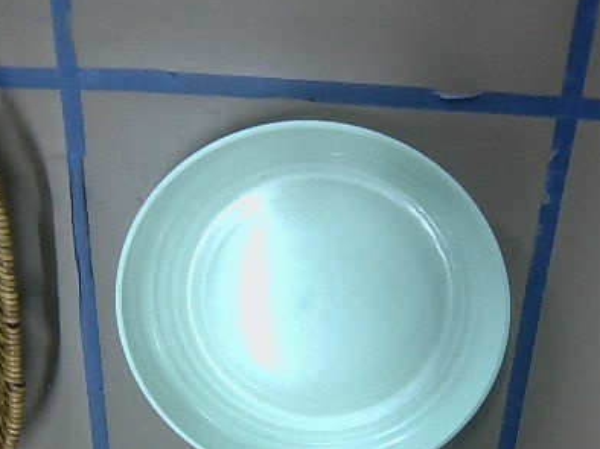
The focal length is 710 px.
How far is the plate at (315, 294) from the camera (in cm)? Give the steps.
Real span ≈ 19.6 cm
Edge pixels: (116, 303), (507, 303)
Span in pixels = 507 - 116 = 391 px
Distance from the camera = focal length × real span / span in pixels = 710 × 19.6 / 391 = 35.6 cm
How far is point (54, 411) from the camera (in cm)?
41.6
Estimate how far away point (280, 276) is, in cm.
36.8
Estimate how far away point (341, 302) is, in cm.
37.2
